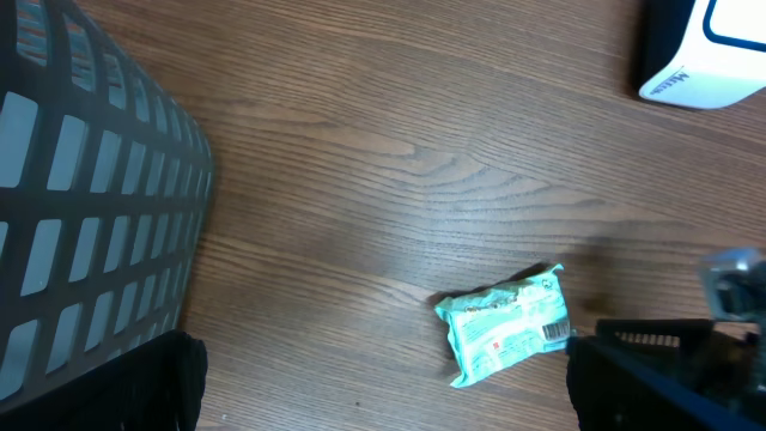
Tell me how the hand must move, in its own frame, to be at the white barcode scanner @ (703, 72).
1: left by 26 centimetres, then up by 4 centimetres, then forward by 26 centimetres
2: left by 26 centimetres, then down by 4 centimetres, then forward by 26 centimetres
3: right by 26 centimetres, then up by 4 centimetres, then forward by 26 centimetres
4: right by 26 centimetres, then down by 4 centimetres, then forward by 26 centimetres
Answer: 3
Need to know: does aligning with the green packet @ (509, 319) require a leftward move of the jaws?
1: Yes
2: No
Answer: 2
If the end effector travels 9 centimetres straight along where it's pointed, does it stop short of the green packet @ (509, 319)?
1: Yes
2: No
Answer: 1
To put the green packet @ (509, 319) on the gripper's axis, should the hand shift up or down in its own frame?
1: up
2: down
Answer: 2
